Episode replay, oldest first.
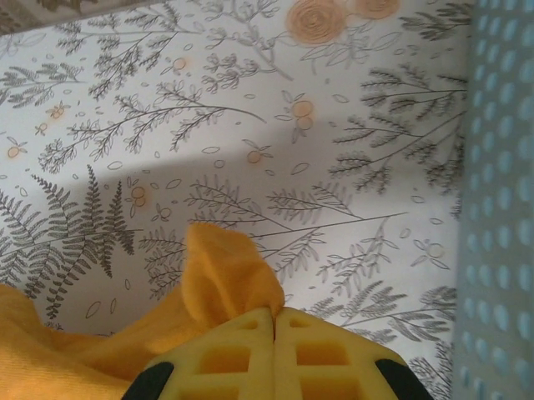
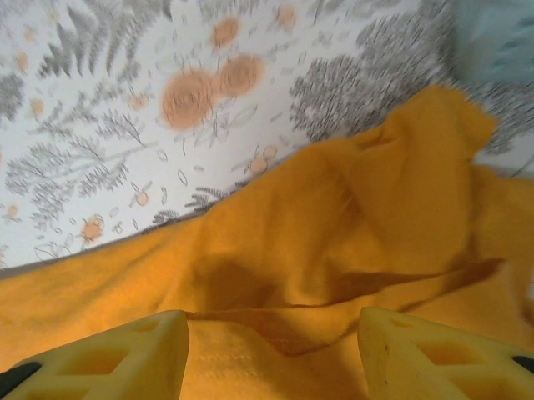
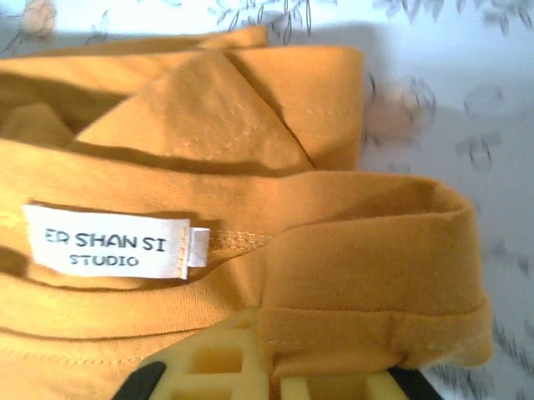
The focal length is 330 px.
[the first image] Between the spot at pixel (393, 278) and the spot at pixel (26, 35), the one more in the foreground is the spot at pixel (393, 278).
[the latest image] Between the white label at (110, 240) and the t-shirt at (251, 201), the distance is 37 millimeters.
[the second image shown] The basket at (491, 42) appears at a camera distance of 134 millimeters.
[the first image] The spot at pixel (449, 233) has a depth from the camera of 176 millimeters.
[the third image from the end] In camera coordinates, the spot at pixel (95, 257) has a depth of 205 millimeters.
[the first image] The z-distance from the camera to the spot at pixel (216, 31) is 226 millimeters.
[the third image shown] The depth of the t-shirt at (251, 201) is 84 millimeters.
